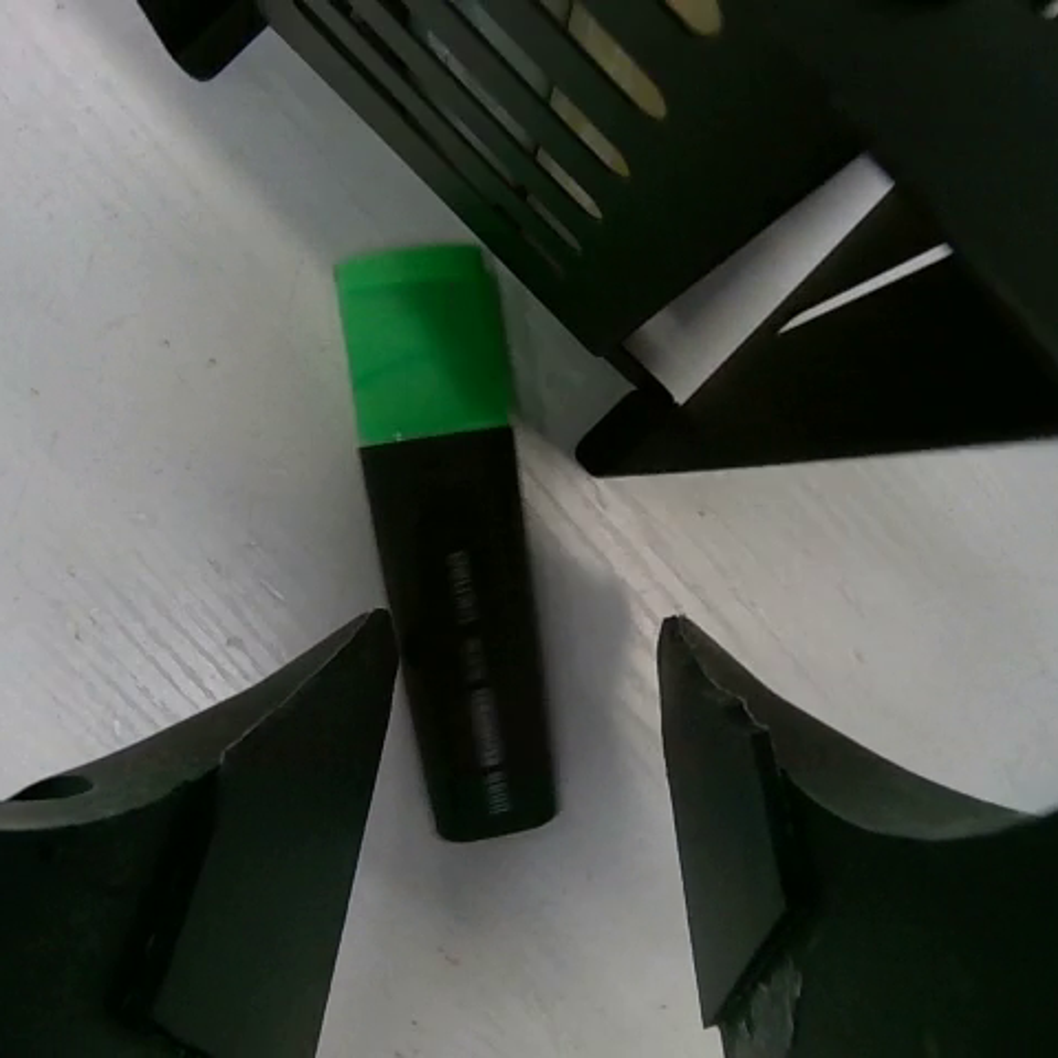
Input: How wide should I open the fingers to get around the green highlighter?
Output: Around 26 mm.
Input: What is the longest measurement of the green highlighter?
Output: Around 107 mm.
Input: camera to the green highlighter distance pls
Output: Around 151 mm.
